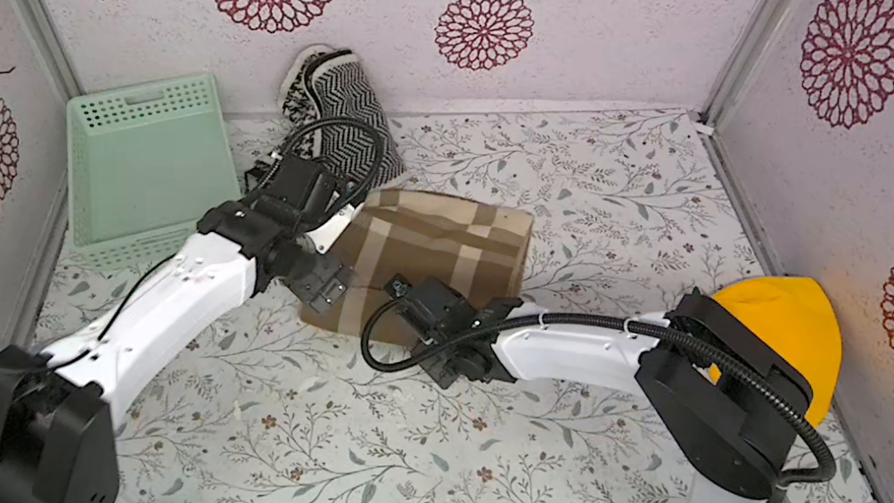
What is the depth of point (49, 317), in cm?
98.1
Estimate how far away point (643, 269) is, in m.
1.041
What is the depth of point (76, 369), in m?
0.456
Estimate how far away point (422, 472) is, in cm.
84.4
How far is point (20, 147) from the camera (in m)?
1.069
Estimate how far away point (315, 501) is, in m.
0.820
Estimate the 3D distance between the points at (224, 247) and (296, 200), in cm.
10.4
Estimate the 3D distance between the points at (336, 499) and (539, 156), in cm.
66.8
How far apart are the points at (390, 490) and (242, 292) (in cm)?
40.3
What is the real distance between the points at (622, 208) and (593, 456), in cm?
42.7
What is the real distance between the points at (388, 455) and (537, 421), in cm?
20.4
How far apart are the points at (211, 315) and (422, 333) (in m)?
0.282
